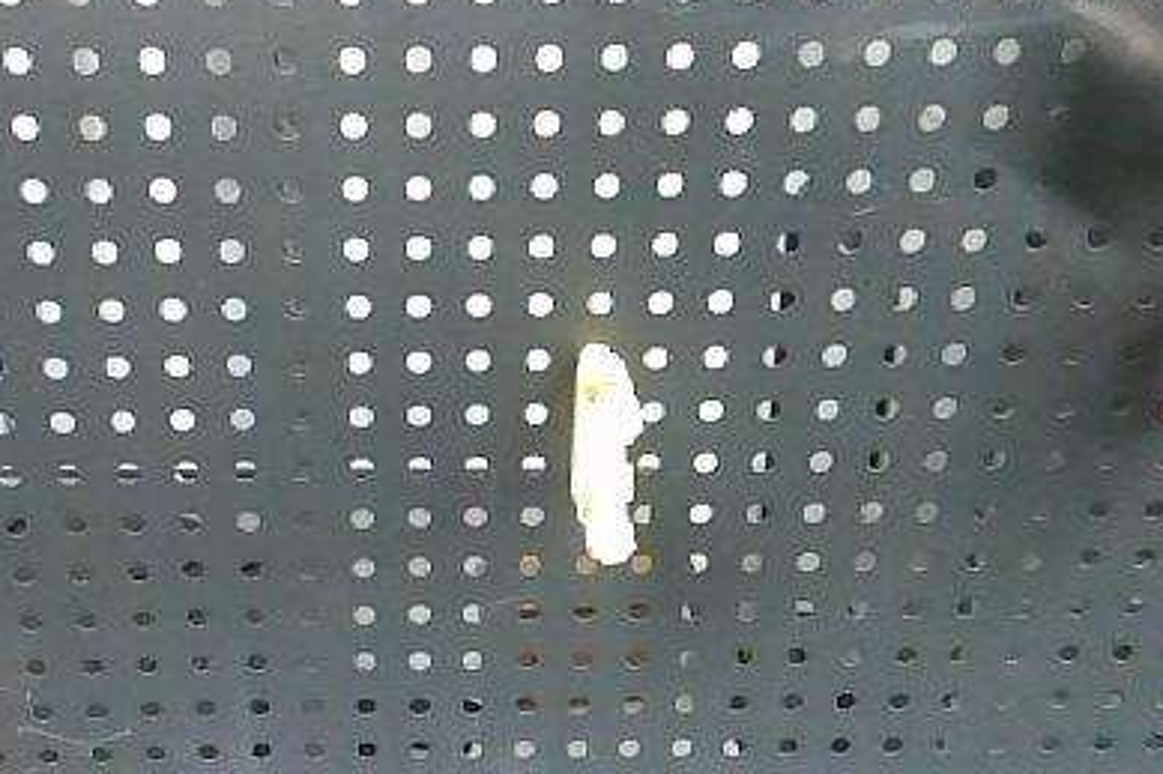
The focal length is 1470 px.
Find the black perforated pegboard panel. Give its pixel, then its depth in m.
(171, 470), 0.400 m
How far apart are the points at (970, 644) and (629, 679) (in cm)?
10.1
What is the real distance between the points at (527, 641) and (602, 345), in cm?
9.3
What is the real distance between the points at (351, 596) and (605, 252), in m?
0.122
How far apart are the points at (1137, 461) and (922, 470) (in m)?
0.060
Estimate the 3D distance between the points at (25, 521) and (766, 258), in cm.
21.0
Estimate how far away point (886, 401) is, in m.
0.397
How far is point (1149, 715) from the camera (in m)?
0.443
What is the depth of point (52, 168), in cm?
36.1
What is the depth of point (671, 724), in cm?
43.8
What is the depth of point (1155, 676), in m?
0.436
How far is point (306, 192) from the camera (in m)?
0.367
